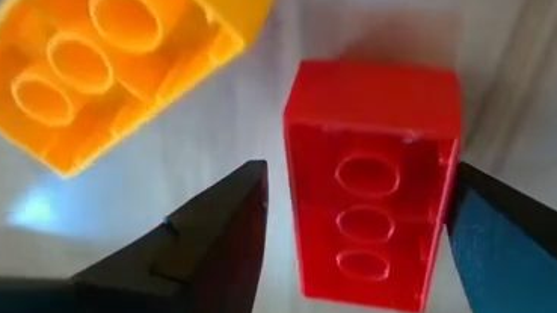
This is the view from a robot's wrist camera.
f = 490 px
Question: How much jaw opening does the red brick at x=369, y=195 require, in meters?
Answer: 0.031m

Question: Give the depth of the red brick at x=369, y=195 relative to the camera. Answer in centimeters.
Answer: 9.6cm

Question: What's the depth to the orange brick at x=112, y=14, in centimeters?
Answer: 8.1cm

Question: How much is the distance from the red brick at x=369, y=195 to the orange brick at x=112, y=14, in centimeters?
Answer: 5.7cm

